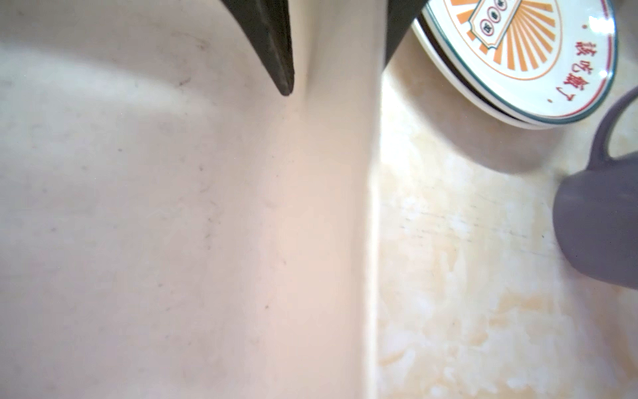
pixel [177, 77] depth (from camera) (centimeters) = 10.2
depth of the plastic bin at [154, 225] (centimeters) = 9.3
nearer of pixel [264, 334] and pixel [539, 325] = pixel [264, 334]
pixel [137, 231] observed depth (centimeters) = 9.1
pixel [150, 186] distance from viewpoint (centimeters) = 9.4
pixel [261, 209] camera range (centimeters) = 10.6
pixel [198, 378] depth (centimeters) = 9.1
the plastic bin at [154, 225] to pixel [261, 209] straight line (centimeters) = 4.4
